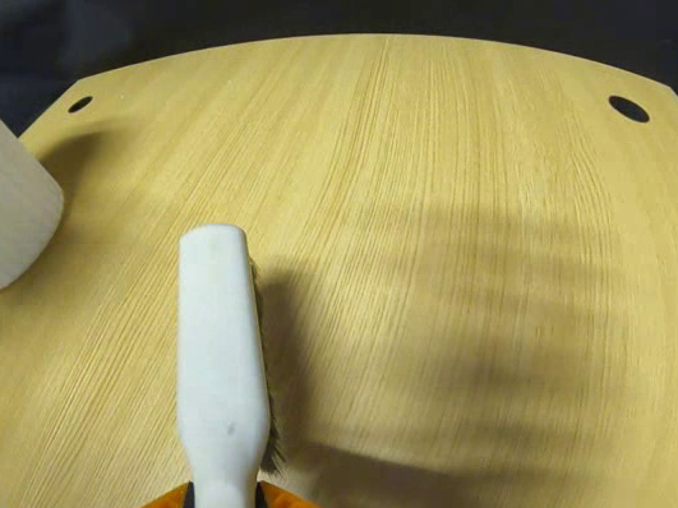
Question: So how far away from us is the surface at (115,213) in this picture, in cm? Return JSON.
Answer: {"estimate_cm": 32.6}

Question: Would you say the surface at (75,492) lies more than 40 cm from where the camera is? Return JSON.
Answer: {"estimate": false}

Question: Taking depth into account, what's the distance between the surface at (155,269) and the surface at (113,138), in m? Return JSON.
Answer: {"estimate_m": 0.255}

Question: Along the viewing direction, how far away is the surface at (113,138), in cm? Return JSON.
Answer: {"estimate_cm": 41.7}

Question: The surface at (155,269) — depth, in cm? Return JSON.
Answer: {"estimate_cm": 27.8}

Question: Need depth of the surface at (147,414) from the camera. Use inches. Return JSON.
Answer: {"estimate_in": 8.2}

